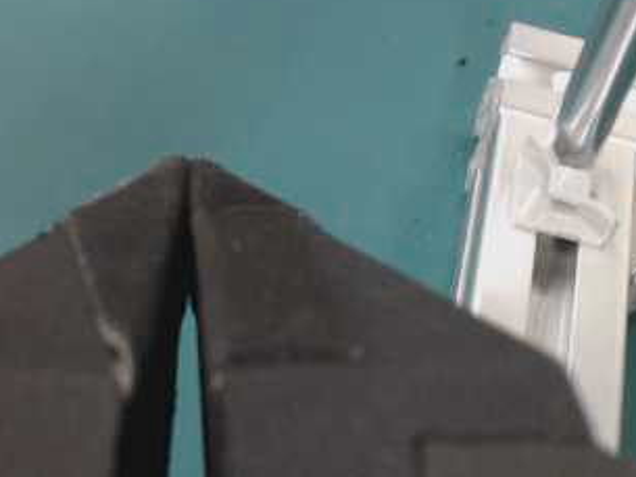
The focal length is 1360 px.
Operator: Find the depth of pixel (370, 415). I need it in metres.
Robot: 0.084 m
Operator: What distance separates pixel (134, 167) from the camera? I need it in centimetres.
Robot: 30.3 cm
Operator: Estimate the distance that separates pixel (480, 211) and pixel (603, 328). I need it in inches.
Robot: 1.6 in
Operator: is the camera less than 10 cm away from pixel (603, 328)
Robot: No
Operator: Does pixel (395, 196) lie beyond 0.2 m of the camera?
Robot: Yes
